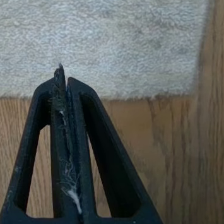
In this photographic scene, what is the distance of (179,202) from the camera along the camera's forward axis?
57.6 cm

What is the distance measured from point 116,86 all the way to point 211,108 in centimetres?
12.8

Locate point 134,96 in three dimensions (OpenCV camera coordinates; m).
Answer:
(0.023, -0.017, 0.475)

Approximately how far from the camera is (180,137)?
53.5 centimetres

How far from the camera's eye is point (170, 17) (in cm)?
45.1

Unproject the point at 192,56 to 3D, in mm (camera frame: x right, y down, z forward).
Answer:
(84, -60, 474)

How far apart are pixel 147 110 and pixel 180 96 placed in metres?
0.041

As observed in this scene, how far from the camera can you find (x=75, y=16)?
0.436 m

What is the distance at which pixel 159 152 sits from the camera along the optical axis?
539 mm

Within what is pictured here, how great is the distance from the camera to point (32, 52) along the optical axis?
44.5cm

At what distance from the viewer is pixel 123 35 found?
449mm

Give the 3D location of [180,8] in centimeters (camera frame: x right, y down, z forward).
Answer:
(6.9, -10.8, 45.0)

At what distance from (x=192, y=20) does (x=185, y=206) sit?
10.11 inches

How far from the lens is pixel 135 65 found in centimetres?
46.2

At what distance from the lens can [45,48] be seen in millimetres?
445
